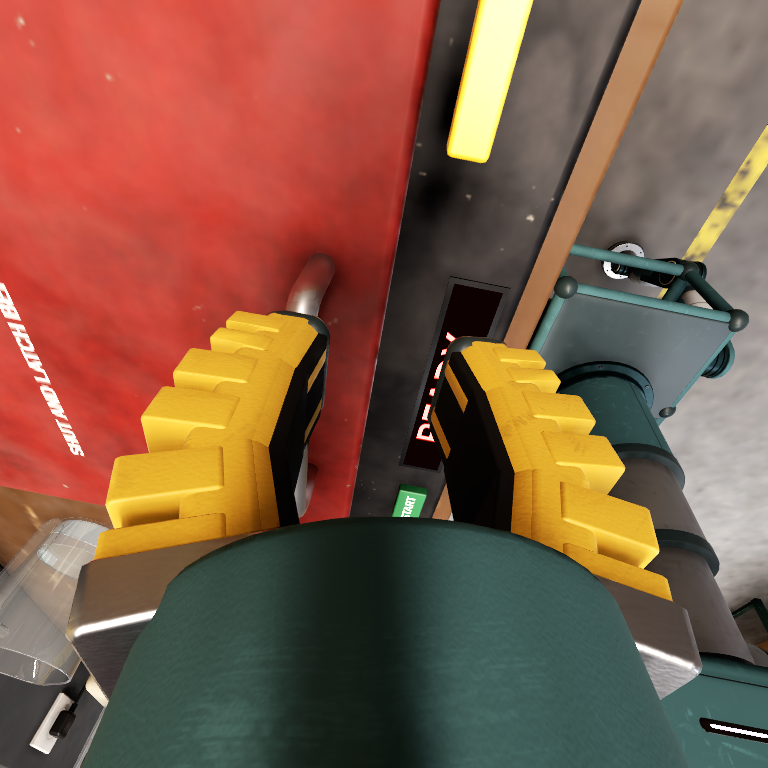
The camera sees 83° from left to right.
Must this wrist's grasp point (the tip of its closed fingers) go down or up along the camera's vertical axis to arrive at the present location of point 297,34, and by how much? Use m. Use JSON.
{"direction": "up", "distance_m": 0.113}

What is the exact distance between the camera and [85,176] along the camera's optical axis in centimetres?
17.2

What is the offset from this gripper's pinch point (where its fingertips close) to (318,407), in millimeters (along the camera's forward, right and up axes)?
(3, -18, -4)

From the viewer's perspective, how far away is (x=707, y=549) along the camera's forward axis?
0.498m

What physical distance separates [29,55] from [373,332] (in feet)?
0.514

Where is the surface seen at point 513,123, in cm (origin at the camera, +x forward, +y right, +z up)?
(17.7, 5.4, 10.8)

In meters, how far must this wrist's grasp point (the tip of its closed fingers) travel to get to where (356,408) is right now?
0.118

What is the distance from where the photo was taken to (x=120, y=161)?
0.545 feet

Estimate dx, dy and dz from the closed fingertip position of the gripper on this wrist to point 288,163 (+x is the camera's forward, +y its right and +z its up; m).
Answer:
(0.041, -0.035, 0.085)

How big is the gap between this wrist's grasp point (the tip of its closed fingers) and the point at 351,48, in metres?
0.110

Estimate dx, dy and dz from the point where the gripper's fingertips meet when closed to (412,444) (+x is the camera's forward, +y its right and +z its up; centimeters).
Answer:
(18.8, 2.1, -4.0)

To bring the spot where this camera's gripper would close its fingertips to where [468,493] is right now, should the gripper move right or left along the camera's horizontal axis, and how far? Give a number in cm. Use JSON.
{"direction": "right", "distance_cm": 2.0}

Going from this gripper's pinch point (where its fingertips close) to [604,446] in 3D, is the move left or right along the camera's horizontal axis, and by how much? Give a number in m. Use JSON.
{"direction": "right", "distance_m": 0.045}

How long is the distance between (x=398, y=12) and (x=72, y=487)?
1.189 feet

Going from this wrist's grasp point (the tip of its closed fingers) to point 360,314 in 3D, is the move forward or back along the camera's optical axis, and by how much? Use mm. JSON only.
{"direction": "forward", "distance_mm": 79}

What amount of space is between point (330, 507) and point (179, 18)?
261 mm

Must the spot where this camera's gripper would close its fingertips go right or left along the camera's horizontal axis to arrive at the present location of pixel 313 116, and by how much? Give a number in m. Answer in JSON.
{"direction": "left", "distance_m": 0.024}

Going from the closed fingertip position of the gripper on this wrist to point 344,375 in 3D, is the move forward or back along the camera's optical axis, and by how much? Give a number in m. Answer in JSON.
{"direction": "forward", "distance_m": 0.103}

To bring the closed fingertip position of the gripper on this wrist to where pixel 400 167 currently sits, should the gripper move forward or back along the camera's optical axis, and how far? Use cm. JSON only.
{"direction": "forward", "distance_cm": 3.8}

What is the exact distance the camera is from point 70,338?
8.97 inches
